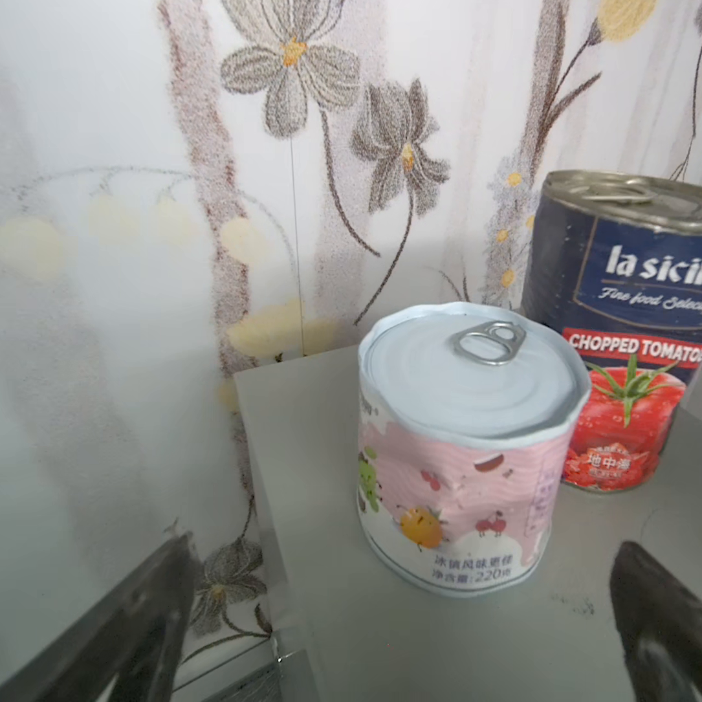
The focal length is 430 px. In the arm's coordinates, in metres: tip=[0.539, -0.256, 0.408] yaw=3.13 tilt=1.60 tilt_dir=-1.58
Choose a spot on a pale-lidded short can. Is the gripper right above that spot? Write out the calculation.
Pale-lidded short can: at (473, 382)
Going straight down, the gripper lands at: (387, 697)
Gap right in the image ≈ 0.022 m
Gap up in the image ≈ 0.049 m
Image right, in the arm's axes = (cos(yaw), sin(yaw)) = (cos(3.13), sin(3.13)) = (-1.000, 0.012)
Image up, in the arm's axes = (-sin(yaw), cos(yaw)) = (-0.012, -1.000)
Move = gap right × image right + gap up × image up = 0.022 × (-1.000, 0.012) + 0.049 × (-0.012, -1.000) = (-0.023, -0.049) m
Target = tip + move = (0.539, -0.256) + (-0.023, -0.049) = (0.516, -0.305) m
Distance to move = √((-0.023)² + (-0.049)²) = 0.054 m
Lined up (within 0.02 m)? 0.054 ≥ 0.02, so no
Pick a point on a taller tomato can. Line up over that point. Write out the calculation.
Taller tomato can: at (641, 244)
Going straight down, the gripper lands at: (387, 697)
Gap right in the image ≈ 0.073 m
Gap up in the image ≈ 0.067 m
Image right, in the arm's axes = (cos(yaw), sin(yaw)) = (cos(3.13), sin(3.13)) = (-1.000, 0.012)
Image up, in the arm's axes = (-sin(yaw), cos(yaw)) = (-0.012, -1.000)
Move = gap right × image right + gap up × image up = 0.073 × (-1.000, 0.012) + 0.067 × (-0.012, -1.000) = (-0.074, -0.066) m
Target = tip + move = (0.539, -0.256) + (-0.074, -0.066) = (0.465, -0.322) m
Distance to move = √((-0.074)² + (-0.066)²) = 0.099 m
Already lined up (within 0.02 m)? 0.099 ≥ 0.02, so no
